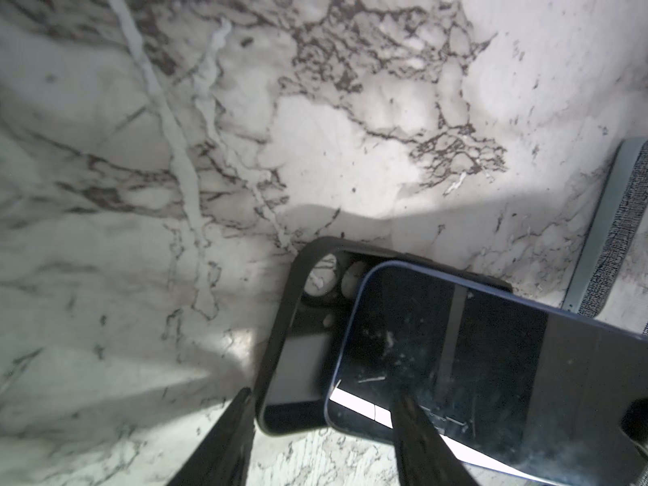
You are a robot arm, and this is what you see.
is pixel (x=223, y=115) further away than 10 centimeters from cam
No

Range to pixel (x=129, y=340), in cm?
7.6

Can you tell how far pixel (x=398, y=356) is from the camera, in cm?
10.2

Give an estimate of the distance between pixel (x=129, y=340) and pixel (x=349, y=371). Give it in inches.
2.9

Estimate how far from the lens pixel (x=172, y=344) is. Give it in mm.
82

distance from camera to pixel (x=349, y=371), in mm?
102

